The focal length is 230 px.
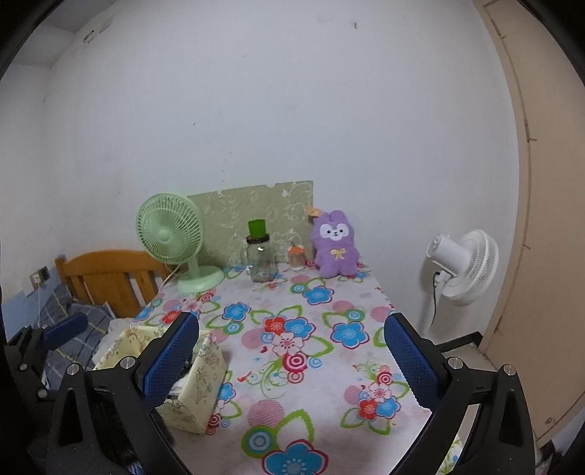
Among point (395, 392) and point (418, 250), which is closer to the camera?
point (395, 392)

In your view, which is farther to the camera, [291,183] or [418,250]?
[418,250]

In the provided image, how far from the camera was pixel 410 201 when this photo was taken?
2.413ft

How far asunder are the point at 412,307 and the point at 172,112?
1.273 m

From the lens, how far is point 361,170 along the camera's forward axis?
0.703 metres

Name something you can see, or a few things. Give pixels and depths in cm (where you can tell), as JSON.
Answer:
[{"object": "bench", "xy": [329, 369], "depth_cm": 35.5}, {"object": "purple plush bunny", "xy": [335, 244], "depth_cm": 66.9}, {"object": "small jar", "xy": [297, 257], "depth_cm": 72.8}, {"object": "glass mug", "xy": [260, 259]}]

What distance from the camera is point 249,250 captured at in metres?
0.669

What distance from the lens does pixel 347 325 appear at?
465 mm

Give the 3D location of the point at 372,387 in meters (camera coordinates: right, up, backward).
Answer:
(0.135, -0.224, -0.302)

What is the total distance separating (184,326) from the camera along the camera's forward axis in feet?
0.308

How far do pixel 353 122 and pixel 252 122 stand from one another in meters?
0.333

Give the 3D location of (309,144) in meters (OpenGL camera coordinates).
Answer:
(0.061, 0.346, -0.677)

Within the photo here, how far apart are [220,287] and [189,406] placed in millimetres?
483

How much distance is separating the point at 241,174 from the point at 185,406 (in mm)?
678

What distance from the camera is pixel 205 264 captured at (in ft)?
2.739

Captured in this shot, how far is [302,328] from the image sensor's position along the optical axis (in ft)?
1.555

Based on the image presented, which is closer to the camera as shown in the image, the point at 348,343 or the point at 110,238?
the point at 348,343

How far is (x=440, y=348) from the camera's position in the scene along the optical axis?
3.388ft
